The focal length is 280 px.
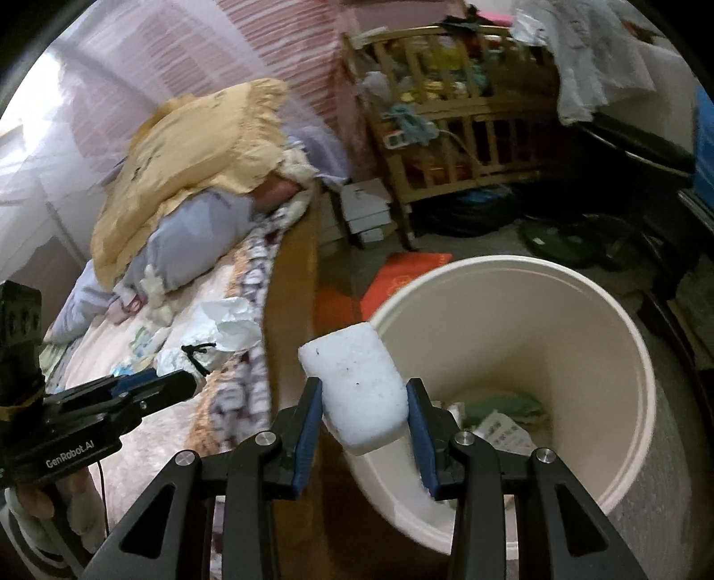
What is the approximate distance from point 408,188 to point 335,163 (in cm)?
33.6

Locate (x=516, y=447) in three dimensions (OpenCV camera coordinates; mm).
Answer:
(202, 168, 282)

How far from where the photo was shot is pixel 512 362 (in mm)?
340

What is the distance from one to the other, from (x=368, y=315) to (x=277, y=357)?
1.702ft

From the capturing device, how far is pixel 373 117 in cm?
71.6

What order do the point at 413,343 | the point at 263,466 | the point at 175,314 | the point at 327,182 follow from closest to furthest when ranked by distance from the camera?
the point at 263,466, the point at 413,343, the point at 175,314, the point at 327,182

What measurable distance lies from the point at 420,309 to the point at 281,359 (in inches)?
5.83

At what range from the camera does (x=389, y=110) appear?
68.1 cm

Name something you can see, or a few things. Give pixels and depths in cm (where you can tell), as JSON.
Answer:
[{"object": "white foam block", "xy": [357, 388], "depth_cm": 11.6}, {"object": "cream bin", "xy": [625, 357]}]

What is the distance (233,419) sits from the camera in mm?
207

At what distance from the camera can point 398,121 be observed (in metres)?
0.694

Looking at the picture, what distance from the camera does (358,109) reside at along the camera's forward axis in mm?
1096

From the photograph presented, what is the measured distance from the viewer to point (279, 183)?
0.446 metres

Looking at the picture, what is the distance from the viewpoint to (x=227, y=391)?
0.743 ft

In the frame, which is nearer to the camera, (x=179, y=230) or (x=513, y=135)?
(x=179, y=230)

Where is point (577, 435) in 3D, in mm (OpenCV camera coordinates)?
(265, 145, 232)

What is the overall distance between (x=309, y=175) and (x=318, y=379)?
0.452 m

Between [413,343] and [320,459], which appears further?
[413,343]
